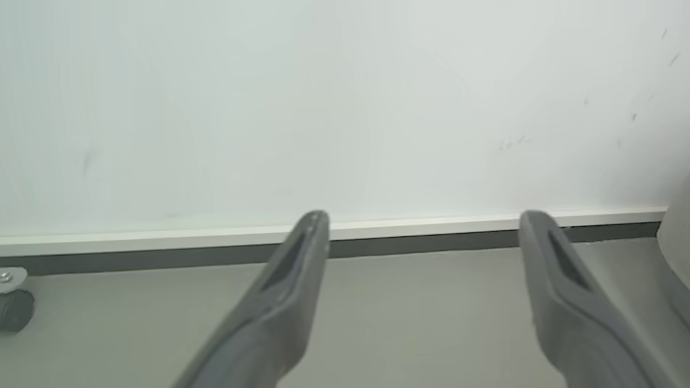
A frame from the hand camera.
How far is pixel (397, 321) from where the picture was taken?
roughly 26.0 inches
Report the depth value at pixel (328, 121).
roughly 24.8 inches
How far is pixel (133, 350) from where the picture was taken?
roughly 24.5 inches
